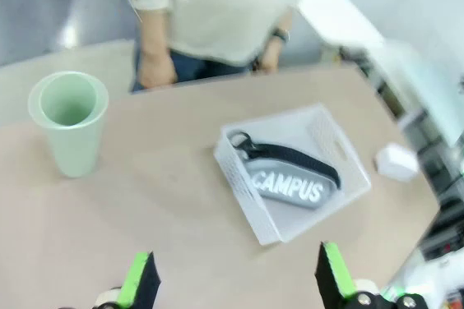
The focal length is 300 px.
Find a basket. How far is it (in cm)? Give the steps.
Position in the image: (240, 191)
Endpoints: (265, 116), (320, 221)
Size in pixels = sqrt((320 - 265)^2 + (221 - 116)^2) = 119 px
Real size ≈ 21.6 cm
Depth = focal length * real size / size in pixels = 300 * 21.6 / 119 = 54.5 cm
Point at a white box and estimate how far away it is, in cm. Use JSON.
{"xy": [398, 161], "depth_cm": 68.6}
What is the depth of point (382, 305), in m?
0.088
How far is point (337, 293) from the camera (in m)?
0.100
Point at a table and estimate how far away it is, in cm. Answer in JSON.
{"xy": [155, 209], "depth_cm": 47.0}
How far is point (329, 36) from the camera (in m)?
1.018
